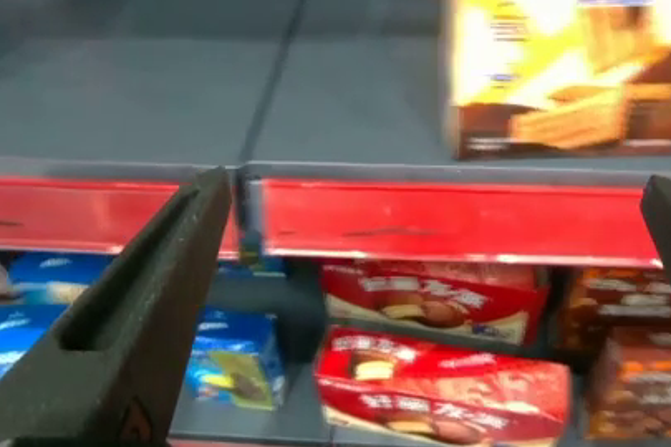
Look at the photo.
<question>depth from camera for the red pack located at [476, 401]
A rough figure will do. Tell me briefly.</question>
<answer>20 inches, roughly.</answer>
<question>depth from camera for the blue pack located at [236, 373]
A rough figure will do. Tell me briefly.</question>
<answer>22 inches, roughly.</answer>
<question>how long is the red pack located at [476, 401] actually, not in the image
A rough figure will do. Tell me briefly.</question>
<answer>Roughly 10 inches.</answer>
